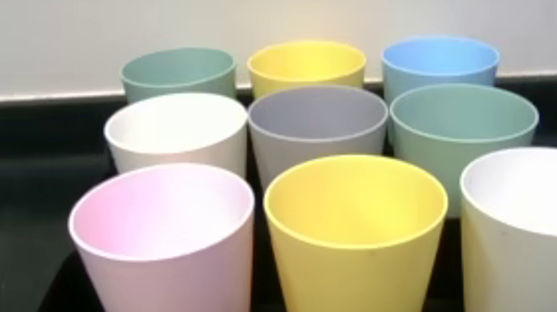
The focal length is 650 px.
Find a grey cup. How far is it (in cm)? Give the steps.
Position in the image: (313, 122)
Endpoints: (253, 145), (386, 106)
Size in the image = sqrt((386 - 253)**2 + (145 - 106)**2) = 139 px
Actual size ~ 7.5 cm
Depth = focal length * actual size / size in the image = 650 * 7.5 / 139 = 35.1 cm
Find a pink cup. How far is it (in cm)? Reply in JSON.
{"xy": [164, 219], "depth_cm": 30.7}
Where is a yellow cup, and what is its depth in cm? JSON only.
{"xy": [353, 205], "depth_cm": 30.2}
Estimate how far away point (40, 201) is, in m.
0.455
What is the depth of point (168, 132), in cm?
37.0
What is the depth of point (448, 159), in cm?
31.1
